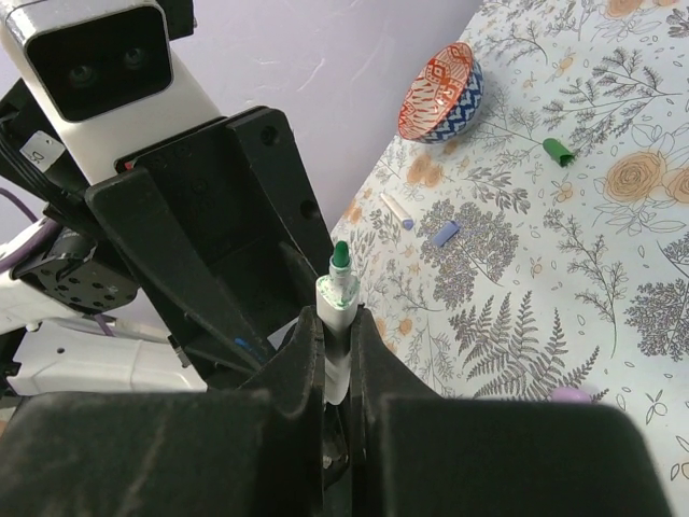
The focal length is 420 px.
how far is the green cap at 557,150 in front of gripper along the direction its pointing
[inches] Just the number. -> 8.8
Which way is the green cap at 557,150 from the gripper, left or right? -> right
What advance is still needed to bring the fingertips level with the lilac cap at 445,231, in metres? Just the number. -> 0.231
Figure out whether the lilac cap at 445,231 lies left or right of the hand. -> right
